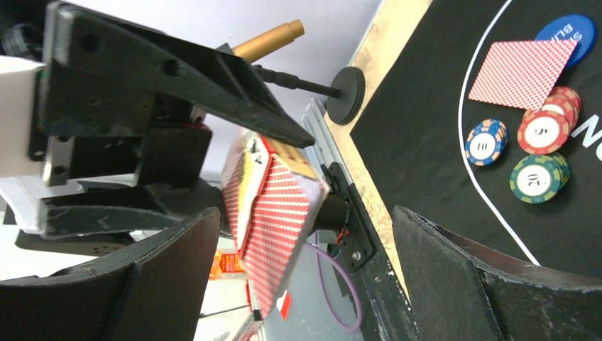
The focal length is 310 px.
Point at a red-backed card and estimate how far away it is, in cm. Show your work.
Location: (523, 64)
Edge pixels: (516, 107), (527, 41)
Span in pixels = sqrt((527 - 516)^2 + (107 - 41)^2) = 67 px
Actual span: about 6.7 cm
Distance = focal length * actual span / span in pixels = 310 * 6.7 / 67 = 31.0 cm
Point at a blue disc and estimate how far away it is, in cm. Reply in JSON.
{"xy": [573, 26], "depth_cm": 26.7}
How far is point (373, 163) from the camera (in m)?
0.498
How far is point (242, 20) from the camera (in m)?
0.555
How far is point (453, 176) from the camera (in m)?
0.362
